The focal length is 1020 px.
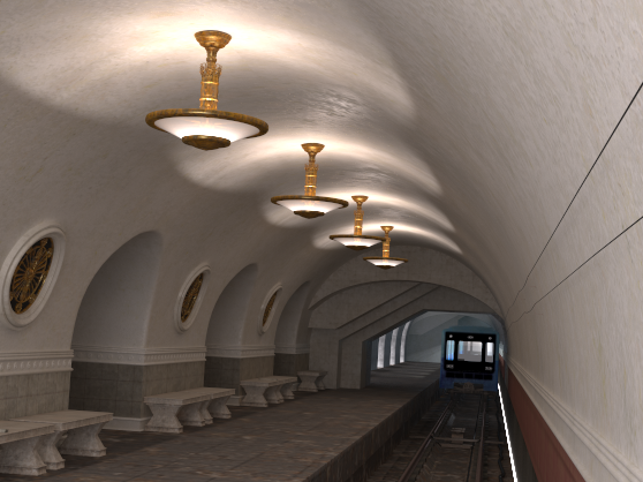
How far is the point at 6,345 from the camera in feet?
35.7

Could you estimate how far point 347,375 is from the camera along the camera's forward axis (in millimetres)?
29734

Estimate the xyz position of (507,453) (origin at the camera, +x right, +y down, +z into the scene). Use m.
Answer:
(4.38, 5.00, 23.94)

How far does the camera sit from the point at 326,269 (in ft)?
86.6

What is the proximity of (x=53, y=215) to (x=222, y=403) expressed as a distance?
25.9 feet

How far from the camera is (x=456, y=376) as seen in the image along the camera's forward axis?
126 ft

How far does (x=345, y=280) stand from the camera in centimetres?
2752

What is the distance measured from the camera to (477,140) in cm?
707

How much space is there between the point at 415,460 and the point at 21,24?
48.7ft

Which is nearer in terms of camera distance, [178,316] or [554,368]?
[554,368]

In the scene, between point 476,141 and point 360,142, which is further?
point 360,142

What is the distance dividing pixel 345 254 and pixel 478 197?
52.4 feet

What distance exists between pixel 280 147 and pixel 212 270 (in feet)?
15.6

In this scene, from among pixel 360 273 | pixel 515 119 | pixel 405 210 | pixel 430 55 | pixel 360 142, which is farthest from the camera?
pixel 360 273

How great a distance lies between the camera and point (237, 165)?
1369 cm

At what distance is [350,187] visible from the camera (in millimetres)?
16892

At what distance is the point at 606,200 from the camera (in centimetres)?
329

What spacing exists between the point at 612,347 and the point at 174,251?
11.7 meters

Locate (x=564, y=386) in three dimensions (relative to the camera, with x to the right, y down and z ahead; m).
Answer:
(1.60, 0.96, 6.70)

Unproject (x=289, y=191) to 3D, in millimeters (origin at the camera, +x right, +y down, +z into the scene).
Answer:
(-511, -789, 16504)

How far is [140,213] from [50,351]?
213 cm

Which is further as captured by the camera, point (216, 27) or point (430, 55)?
point (216, 27)

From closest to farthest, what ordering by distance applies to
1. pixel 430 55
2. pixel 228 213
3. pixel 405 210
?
pixel 430 55 < pixel 228 213 < pixel 405 210
